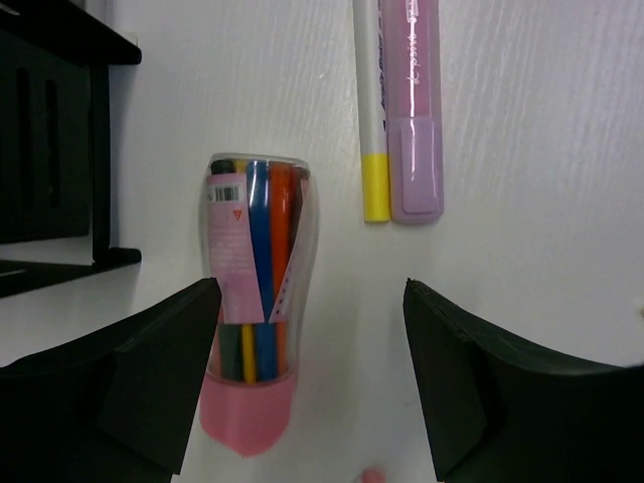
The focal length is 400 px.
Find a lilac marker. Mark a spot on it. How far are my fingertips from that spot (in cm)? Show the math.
Where the fingertips would meet: at (307, 291), depth: about 14.9 cm
Lilac marker: at (413, 59), depth: about 18.1 cm
Forward = object depth - fingertip depth = 18.1 - 14.9 = 3.2 cm
Right of the fingertips: about 4.7 cm
Down from the fingertips: about -10.2 cm
Straight-line distance = sqrt(forward^2 + right^2 + down^2) = sqrt(3.2^2 + 4.7^2 + (-10.2)^2) = 11.7 cm
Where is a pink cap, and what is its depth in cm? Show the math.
Location: (245, 417)
Opposite edges: (200, 415), (289, 414)
Size in pixels = sqrt((289 - 200)^2 + (415 - 414)^2) = 89 px
Real size: about 3.9 cm
Depth = focal length * real size / size in pixels = 400 * 3.9 / 89 = 17.5 cm
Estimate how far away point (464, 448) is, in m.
0.088
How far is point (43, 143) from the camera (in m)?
0.152
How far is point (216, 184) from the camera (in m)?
0.153
